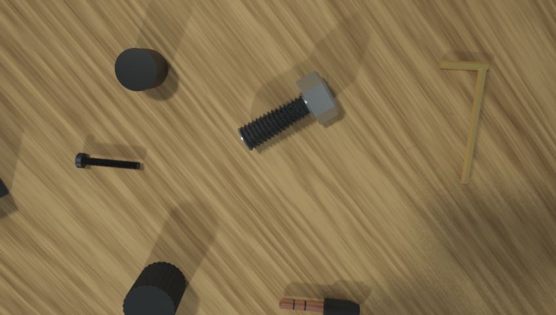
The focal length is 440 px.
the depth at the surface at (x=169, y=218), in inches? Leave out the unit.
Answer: 11.1
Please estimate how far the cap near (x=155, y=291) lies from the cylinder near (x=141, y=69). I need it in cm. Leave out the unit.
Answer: 12.9
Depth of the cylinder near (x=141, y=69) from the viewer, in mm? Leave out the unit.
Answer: 238
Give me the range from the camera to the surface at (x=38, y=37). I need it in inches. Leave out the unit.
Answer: 10.1
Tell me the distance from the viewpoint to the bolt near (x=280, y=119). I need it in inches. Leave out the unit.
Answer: 9.8
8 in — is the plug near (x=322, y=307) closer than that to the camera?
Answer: no
